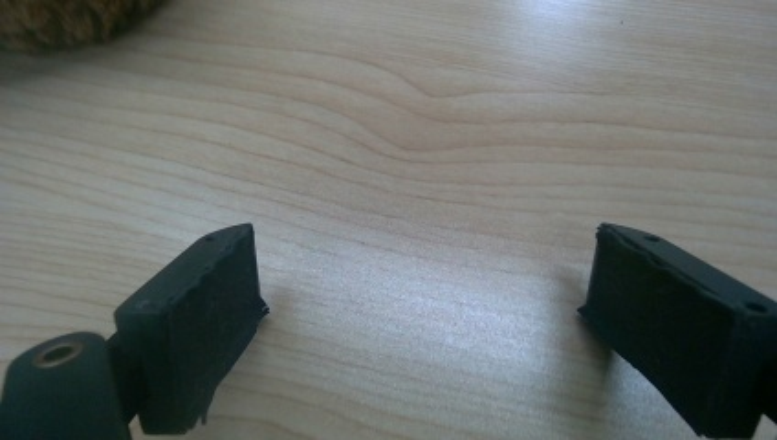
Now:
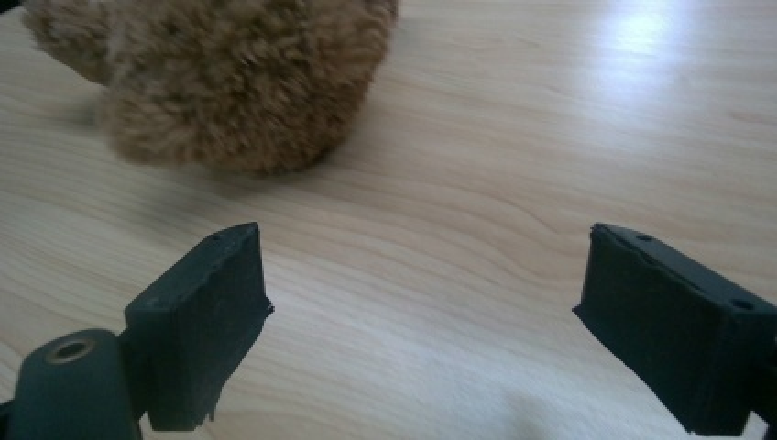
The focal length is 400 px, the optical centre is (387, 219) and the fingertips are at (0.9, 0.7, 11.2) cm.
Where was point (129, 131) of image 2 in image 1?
out of view
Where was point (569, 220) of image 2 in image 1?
[447, 81]
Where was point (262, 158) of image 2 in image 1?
[22, 17]
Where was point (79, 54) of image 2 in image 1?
out of view
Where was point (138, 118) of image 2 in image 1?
out of view
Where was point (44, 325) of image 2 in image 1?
out of view
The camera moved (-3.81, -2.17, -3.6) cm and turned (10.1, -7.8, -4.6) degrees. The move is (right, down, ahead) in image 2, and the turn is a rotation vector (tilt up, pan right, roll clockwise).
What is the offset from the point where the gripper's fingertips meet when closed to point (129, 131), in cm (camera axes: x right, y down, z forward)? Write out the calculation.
Match in image 1: out of view, so can't triangulate
Depth by eye ≈ 16.9 cm
Right of the camera = (x − centre x) × depth / focal length = (129 − 387) × 16.9 / 400 = -10.9 cm
Down from the camera = (y − centre y) × depth / focal length = (131 − 219) × 16.9 / 400 = -3.7 cm
From the fingertips = (right, down, depth) − fingertips = (-10.9, -3.7, 16.9) − (0.9, 0.7, 11.2) = (-11.8, -4.4, 5.7) cm
Between the fingers? no
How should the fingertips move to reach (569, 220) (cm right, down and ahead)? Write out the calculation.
Match in image 1: (447, 81)
Lens distortion: small
Without the rotation = (447, 81) rotated by (-10.1, 7.8, 4.6) degrees = (509, 160)
Parallax in x = 509 − 569 = -60 px
Pixels from centre = 509 − 387 = 122 px
Depth = (focal length × move right − pixels from centre × move ahead) / parallax = (400 × (-3.81) − 122 × (-3.6)) / (-60) = (-1524 − (-439.2)) / (-60) = -1084.8 / (-60) = 18.1 cm
Right of the camera = (x − centre x) × depth / focal length = (569 − 387) × 18.1 / 400 = 8.2 cm
Down from the camera = (y − centre y) × depth / focal length = (220 − 219) × 18.1 / 400 = 0.0 cm
From the fingertips = (right, down, depth) − fingertips = (8.2, 0.0, 18.1) − (0.9, 0.7, 11.2) = (7.3, -0.7, 6.9) cm
Between the fingers? no
